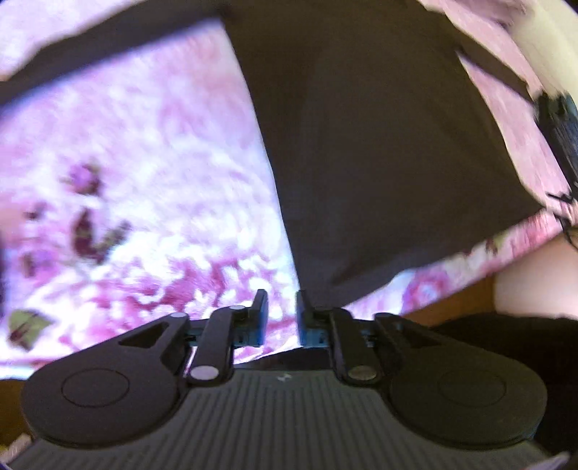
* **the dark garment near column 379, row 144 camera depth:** 11.2 inches
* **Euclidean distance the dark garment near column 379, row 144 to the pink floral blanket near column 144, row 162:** 10.0 inches
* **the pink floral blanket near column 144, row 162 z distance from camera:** 8.9 inches
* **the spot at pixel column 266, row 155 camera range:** 10.1 inches
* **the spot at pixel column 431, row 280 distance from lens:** 11.2 inches
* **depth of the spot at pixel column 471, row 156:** 13.0 inches
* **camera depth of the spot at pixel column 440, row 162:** 12.1 inches
